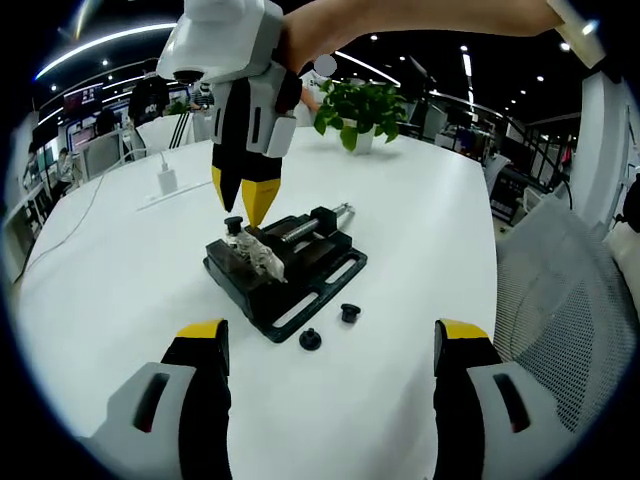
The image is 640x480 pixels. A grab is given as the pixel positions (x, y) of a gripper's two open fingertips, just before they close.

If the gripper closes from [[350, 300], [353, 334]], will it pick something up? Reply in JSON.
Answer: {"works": true}

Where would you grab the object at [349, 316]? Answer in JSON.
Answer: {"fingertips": [[347, 332], [349, 301]]}

